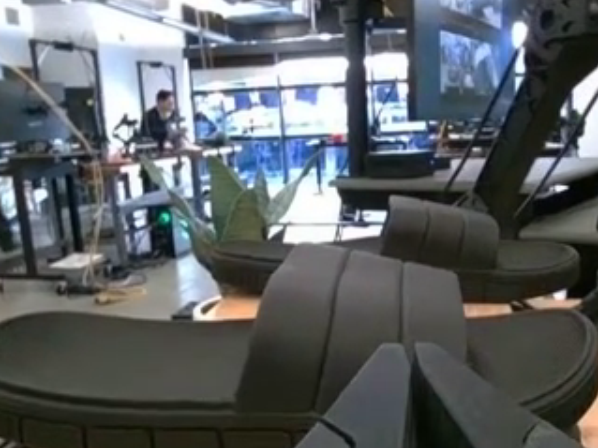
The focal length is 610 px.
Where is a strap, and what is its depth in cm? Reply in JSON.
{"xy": [349, 300], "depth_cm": 21.7}
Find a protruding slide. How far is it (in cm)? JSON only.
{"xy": [441, 235], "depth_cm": 39.4}
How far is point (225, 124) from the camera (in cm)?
503.2
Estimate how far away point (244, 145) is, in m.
5.02
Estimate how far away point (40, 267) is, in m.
4.29
